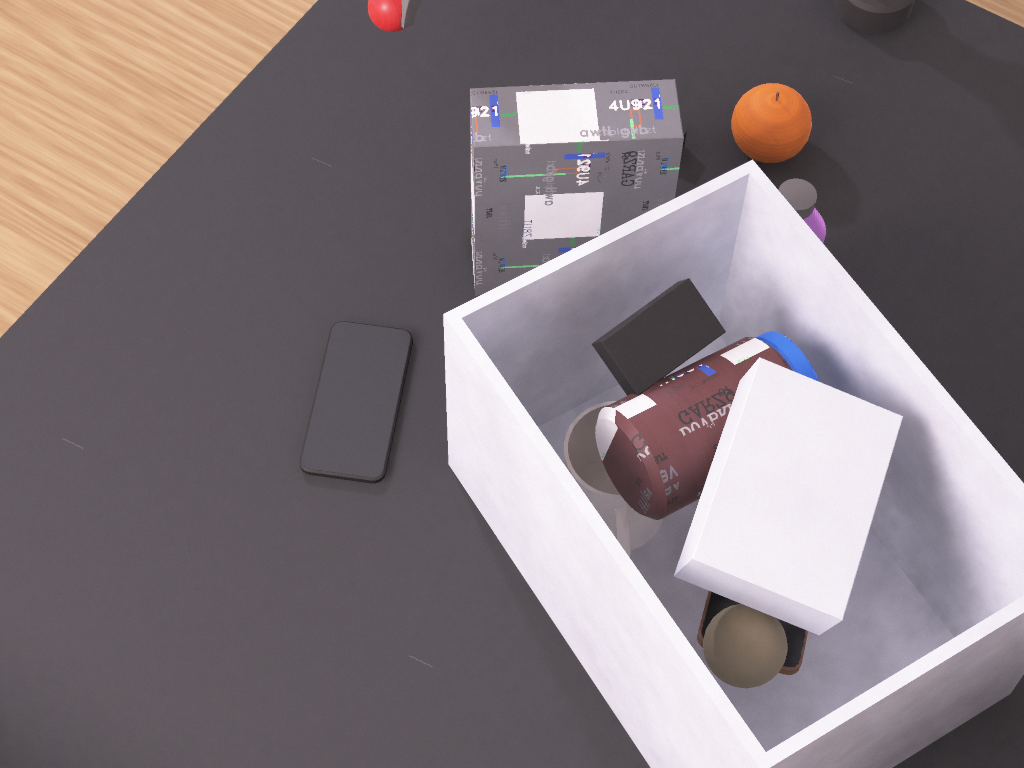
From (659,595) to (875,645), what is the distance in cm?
16.5

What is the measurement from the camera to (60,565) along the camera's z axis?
4.625 ft

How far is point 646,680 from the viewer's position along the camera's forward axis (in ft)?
4.064

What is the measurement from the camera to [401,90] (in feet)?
5.413

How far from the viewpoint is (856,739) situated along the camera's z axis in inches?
46.65

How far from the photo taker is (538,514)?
1.289m

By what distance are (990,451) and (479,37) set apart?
681mm

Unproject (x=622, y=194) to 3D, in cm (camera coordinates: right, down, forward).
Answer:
(8.6, -14.7, 143.0)

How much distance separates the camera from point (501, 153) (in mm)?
1375

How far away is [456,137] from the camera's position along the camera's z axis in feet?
5.328

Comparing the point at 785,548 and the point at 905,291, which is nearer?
the point at 785,548

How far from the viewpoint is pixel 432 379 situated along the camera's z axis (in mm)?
1498

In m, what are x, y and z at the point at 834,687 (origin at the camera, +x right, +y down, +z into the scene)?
(0.239, 0.225, 1.364)

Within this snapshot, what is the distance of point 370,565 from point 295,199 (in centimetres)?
35.4

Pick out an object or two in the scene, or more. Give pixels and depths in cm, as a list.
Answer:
- ball [744, 646]: 122.3 cm

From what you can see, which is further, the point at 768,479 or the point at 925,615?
the point at 925,615

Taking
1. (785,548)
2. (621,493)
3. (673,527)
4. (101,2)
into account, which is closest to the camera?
(785,548)

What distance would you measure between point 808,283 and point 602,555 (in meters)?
0.276
